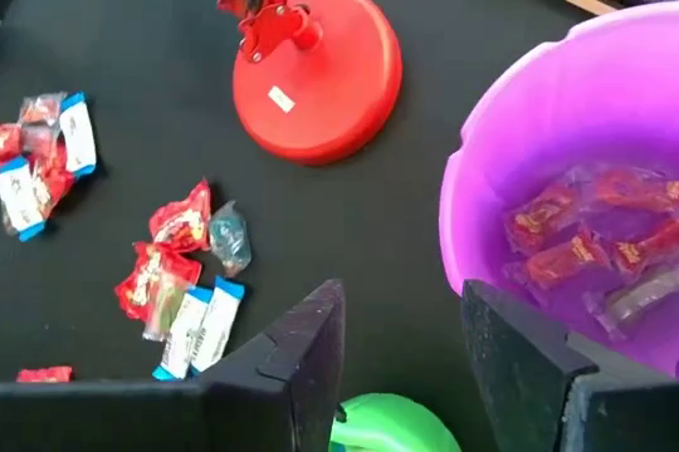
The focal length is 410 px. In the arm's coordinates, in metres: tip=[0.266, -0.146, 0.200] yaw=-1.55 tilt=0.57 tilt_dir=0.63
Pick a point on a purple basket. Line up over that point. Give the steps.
Purple basket: at (628, 94)
Where the gripper would land: (483, 279)
Offset right in the image ≈ 0.085 m
Offset up in the image ≈ 0.100 m
Image right, in the arm's axes = (cos(yaw), sin(yaw)) = (cos(-1.55), sin(-1.55)) = (0.021, -1.000)
Image up, in the arm's axes = (-sin(yaw), cos(yaw)) = (1.000, 0.021)
Move = offset right · image right + offset up · image up = 0.085 · (0.021, -1.000) + 0.100 · (1.000, 0.021) = (0.102, -0.083) m
Target = tip + move = (0.266, -0.146) + (0.102, -0.083) = (0.368, -0.229) m
Distance to move = √(0.102² + (-0.083)²) = 0.132 m
Already lined up (within 0.02 m)? 0.132 ≥ 0.02, so no
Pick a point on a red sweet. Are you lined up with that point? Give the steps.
Red sweet: at (160, 261)
Where the gripper would land: (483, 279)
Offset right in the image ≈ -0.292 m
Offset up in the image ≈ 0.014 m
Image right, in the arm's axes = (cos(yaw), sin(yaw)) = (cos(-1.55), sin(-1.55)) = (0.021, -1.000)
Image up, in the arm's axes = (-sin(yaw), cos(yaw)) = (1.000, 0.021)
Move = offset right · image right + offset up · image up = -0.292 · (0.021, -1.000) + 0.014 · (1.000, 0.021) = (0.008, 0.292) m
Target = tip + move = (0.266, -0.146) + (0.008, 0.292) = (0.274, 0.146) m
Distance to move = √(0.008² + 0.292²) = 0.292 m
Lined up (within 0.02 m)? 0.292 ≥ 0.02, so no
